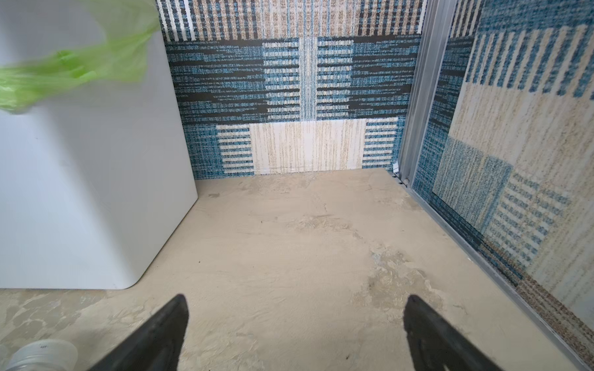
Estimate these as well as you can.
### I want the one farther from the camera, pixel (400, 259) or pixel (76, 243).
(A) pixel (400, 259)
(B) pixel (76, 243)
(A)

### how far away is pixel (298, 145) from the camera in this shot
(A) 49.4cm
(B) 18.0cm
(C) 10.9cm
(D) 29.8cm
(A)

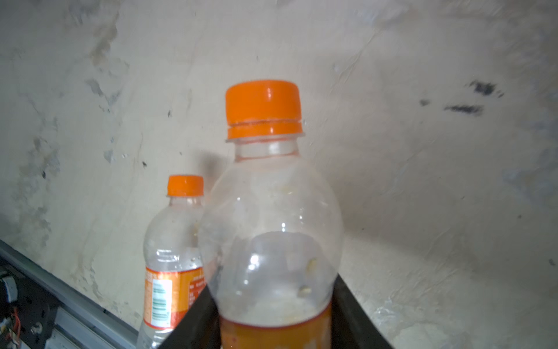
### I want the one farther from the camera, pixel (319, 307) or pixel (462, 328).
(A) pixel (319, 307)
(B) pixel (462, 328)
(B)

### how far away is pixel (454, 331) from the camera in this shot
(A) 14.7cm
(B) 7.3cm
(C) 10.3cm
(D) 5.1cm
(A)

